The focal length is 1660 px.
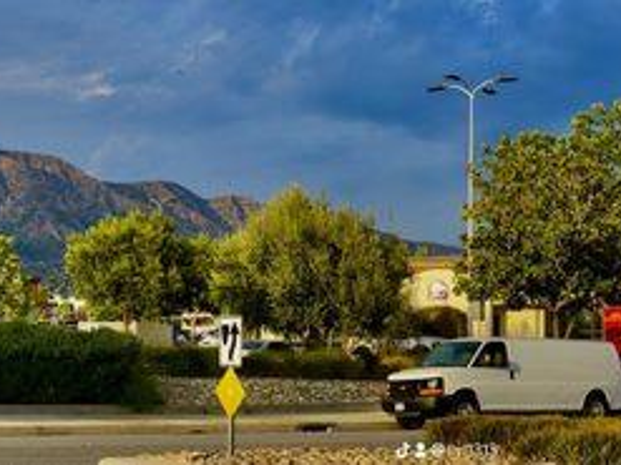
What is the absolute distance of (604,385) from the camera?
3252 cm

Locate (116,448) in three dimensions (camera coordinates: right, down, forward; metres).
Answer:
(-2.56, 2.86, 21.91)

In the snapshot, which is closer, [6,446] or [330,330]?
[6,446]

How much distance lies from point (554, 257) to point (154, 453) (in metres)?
23.6

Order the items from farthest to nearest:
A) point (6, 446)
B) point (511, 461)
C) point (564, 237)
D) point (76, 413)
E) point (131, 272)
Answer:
1. point (131, 272)
2. point (564, 237)
3. point (76, 413)
4. point (6, 446)
5. point (511, 461)

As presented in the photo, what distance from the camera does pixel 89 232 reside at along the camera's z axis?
7622cm

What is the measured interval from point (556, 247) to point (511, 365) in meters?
11.8

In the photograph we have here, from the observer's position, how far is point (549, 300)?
4400cm

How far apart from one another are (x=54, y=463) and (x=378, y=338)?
27.9 m

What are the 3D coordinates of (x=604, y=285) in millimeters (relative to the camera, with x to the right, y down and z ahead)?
(7593, 1364, 43127)

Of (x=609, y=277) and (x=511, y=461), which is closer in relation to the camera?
(x=511, y=461)

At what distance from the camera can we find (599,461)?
17.5 metres

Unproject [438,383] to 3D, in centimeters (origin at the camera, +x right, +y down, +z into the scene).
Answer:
(230, 270, 2986)

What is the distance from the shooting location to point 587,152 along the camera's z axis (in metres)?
43.3

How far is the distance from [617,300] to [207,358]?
479 inches

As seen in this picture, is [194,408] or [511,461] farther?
[194,408]

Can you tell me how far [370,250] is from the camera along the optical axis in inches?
1827

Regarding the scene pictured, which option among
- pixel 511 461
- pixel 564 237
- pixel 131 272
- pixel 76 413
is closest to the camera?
pixel 511 461

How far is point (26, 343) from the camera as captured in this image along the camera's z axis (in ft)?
99.8

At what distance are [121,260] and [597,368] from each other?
1697 inches

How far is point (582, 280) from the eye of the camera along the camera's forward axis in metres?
43.2

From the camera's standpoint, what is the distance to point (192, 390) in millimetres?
33485

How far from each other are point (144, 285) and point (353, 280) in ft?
93.2
